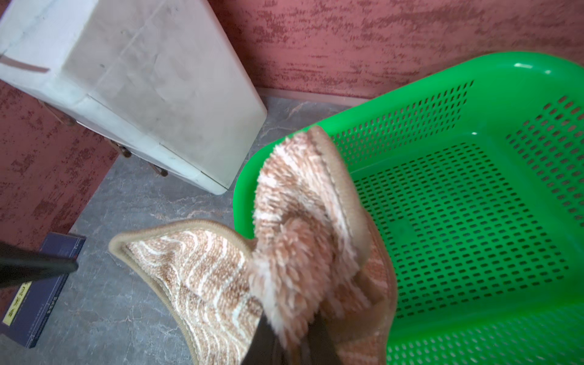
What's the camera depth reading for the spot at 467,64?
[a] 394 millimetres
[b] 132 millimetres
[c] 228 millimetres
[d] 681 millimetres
c
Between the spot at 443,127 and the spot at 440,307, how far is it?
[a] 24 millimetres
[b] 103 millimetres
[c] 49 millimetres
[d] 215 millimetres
d
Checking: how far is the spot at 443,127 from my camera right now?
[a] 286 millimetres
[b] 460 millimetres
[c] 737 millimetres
a
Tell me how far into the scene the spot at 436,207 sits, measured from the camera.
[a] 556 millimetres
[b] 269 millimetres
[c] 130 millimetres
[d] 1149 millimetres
b
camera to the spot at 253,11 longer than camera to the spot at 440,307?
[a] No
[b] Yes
b
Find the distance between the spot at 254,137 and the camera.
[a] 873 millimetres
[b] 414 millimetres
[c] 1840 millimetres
b
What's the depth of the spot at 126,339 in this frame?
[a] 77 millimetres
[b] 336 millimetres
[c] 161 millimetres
b
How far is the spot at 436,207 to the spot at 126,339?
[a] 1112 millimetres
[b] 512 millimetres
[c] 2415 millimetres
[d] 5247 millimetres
b
